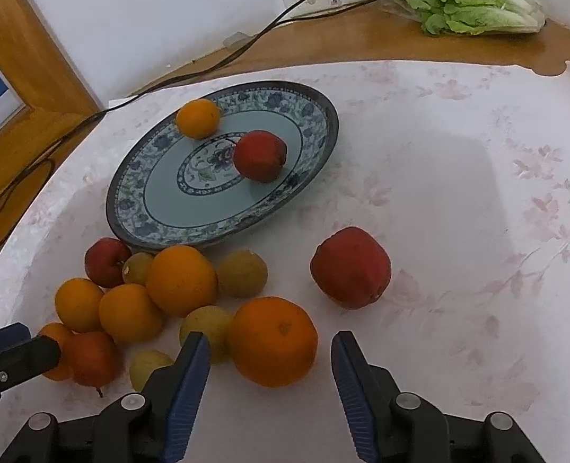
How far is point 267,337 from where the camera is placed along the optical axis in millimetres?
112

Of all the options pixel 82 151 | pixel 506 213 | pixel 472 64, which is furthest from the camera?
pixel 82 151

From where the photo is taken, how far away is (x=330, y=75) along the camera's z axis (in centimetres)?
28.2

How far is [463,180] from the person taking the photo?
0.165 m

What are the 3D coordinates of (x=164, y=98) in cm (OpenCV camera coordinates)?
(-14.8, -16.8, 36.6)

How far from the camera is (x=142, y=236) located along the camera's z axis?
19.0 centimetres

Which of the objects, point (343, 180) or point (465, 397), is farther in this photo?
point (343, 180)

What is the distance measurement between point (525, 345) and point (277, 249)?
131mm

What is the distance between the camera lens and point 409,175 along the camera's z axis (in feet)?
0.586

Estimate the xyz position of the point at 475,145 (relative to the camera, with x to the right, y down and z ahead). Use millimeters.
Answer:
(121, -57, 179)

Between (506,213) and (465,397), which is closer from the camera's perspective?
(465,397)

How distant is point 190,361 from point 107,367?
7.5 cm

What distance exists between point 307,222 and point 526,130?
0.559 feet

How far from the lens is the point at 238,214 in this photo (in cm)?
18.7

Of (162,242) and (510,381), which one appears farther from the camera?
(162,242)

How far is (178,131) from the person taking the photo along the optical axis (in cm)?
26.8

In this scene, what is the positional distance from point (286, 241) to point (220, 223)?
42 mm

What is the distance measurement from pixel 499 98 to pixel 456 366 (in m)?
0.208

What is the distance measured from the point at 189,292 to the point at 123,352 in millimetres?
62

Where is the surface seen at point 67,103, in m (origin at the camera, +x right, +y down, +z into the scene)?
(-0.330, -0.206, 0.396)

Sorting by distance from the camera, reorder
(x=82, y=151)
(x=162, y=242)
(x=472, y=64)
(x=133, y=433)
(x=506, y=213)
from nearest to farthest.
(x=133, y=433)
(x=506, y=213)
(x=162, y=242)
(x=472, y=64)
(x=82, y=151)

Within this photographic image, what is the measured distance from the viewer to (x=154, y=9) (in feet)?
1.202

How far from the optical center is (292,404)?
0.397 feet
